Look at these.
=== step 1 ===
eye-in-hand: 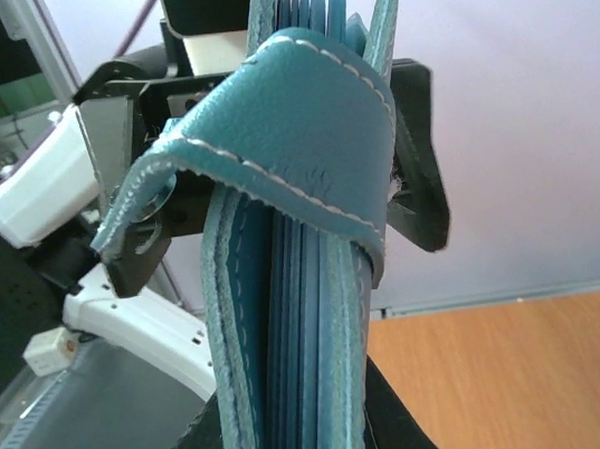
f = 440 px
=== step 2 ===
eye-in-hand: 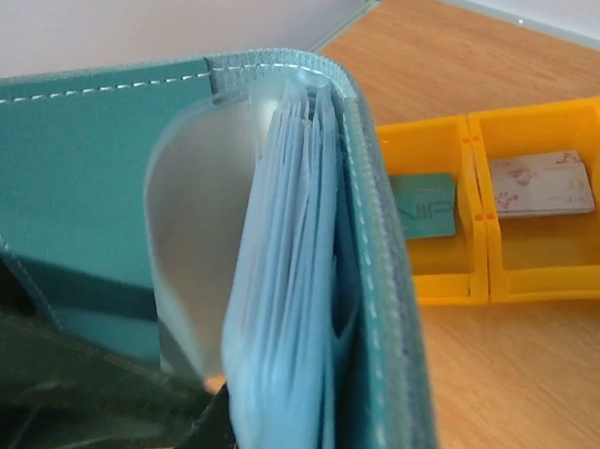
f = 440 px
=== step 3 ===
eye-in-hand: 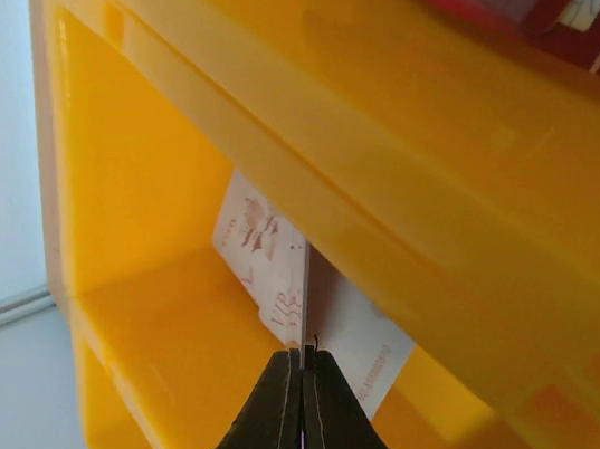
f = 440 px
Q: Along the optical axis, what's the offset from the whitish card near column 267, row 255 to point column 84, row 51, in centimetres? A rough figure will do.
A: I'd say -5 cm.
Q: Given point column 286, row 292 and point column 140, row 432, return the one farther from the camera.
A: The farther one is point column 140, row 432.
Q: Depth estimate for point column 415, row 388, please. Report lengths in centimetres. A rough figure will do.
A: Roughly 15 cm.
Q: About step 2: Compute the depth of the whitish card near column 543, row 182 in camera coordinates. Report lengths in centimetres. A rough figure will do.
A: Its depth is about 42 cm.
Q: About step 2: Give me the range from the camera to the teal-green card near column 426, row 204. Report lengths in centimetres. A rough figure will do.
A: It's roughly 46 cm from the lens.
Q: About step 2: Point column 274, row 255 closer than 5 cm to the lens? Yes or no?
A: no
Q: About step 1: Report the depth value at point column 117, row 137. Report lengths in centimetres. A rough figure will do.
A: Around 15 cm.
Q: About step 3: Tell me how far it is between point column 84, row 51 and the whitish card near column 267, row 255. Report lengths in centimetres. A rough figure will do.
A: It's about 8 cm.
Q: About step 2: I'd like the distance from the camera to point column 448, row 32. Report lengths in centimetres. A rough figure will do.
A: 62 cm, roughly.
